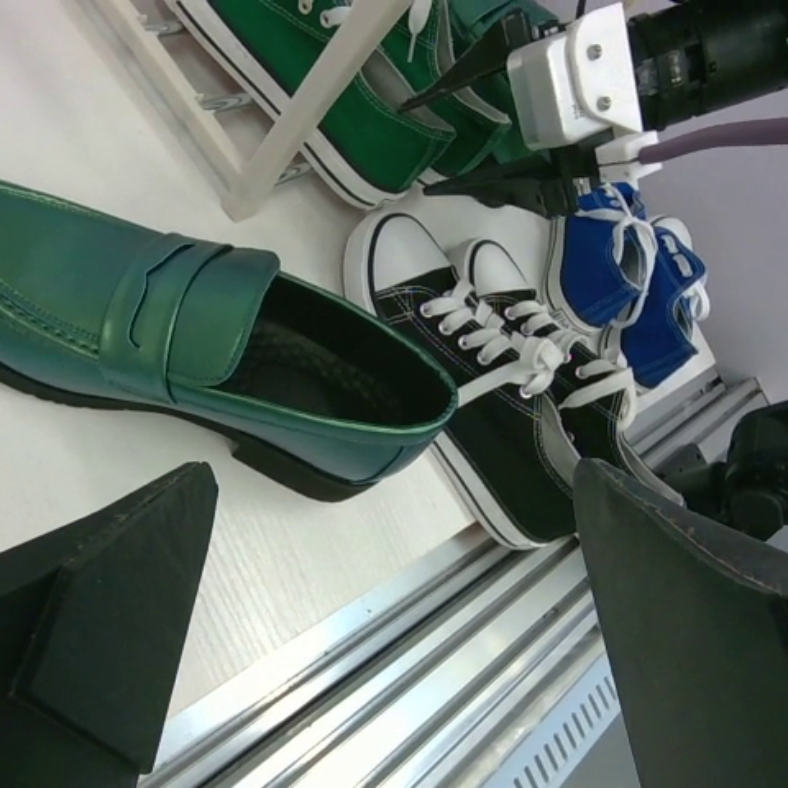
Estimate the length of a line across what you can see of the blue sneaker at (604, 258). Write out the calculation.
Actual size: about 8.9 cm
Edges: (550, 252), (653, 264)
Apparent size = sqrt((653 - 550)^2 + (264 - 252)^2) = 104 px
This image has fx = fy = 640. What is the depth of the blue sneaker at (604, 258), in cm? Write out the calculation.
Depth = focal length * actual size / apparent size = 640 * 8.9 / 104 = 54.8 cm
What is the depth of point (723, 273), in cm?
75.6
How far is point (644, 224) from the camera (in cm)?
57.3
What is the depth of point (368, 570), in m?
0.38
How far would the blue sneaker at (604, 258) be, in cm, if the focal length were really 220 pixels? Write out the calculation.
Depth = focal length * actual size / apparent size = 220 * 8.9 / 104 = 18.8 cm
